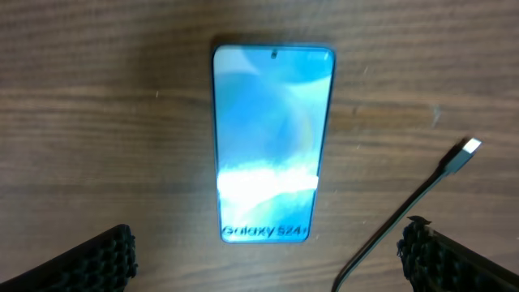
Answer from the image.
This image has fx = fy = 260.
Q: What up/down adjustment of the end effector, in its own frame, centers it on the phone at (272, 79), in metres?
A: 0.038 m up.
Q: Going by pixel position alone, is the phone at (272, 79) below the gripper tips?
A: No.
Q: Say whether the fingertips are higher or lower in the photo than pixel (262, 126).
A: Lower.
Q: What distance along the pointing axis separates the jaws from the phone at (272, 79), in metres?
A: Around 0.093 m.
